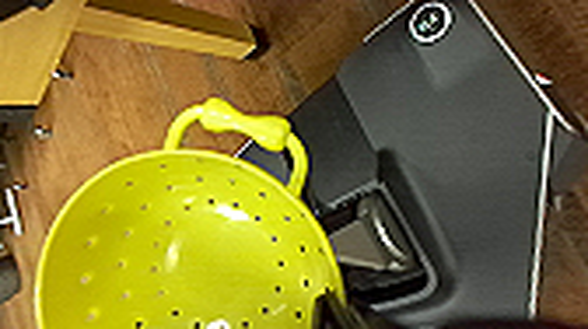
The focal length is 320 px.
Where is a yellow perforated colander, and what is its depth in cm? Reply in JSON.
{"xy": [187, 246], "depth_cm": 14.9}
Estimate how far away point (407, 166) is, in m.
0.491
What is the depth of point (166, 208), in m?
0.146
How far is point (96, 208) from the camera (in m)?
0.129
